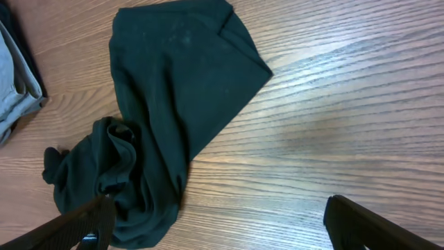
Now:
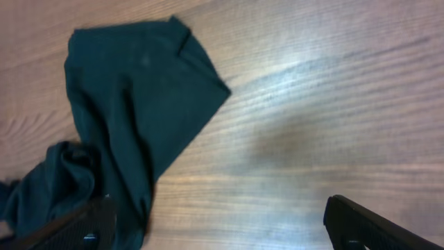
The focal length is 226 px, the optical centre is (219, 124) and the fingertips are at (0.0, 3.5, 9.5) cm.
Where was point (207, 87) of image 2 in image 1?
[247, 67]
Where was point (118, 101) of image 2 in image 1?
[159, 79]
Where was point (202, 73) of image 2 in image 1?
[244, 53]
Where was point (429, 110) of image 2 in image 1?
out of view
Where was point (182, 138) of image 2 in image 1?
[219, 118]
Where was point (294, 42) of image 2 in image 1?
[346, 18]
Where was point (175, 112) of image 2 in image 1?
[214, 92]
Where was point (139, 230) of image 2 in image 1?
[175, 204]
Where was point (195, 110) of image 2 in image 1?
[235, 90]
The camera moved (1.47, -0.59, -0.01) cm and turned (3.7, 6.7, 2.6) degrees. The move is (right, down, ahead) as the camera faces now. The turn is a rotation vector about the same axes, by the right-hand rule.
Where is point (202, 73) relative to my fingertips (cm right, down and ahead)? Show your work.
Match in image 1: (244, 53)
Lens distortion: small
Corrected for the turn = (244, 53) rotated by (-3.7, -6.7, -2.6) degrees = (214, 69)
Disparity in x = 214 - 202 = 12 px
Pixels from centre = 214 - 219 = -5 px
Depth = (focal length · move right - pixels from centre · move ahead) / disparity = (226 · 1.47 - (-5) · (-0.01)) / 12 = (332.22 - 0.05) / 12 = 332.17 / 12 = 27.7 cm
Right of the camera = (x - centre x) · depth / focal length = (202 - 219) · 27.7 / 226 = -2.1 cm
Down from the camera = (y - centre y) · depth / focal length = (73 - 124) · 27.7 / 226 = -6.3 cm
Offset = (right, down, depth) - fingertips = (-2.1, -6.3, 27.7) - (0.0, 3.5, 9.5) = (-2.1, -9.8, 18.2) cm
Between the fingers? no
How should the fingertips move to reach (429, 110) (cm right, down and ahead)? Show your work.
Match in image 1: out of view, so can't triangulate
Depth by eye ≈ 22.1 cm
Right of the camera ≈ 20.8 cm
Down from the camera ≈ -1.3 cm
Offset = (right, down, depth) - fingertips = (20.8, -1.3, 22.1) - (0.0, 3.5, 9.5) = (20.8, -4.8, 12.6) cm
Between the fingers? no
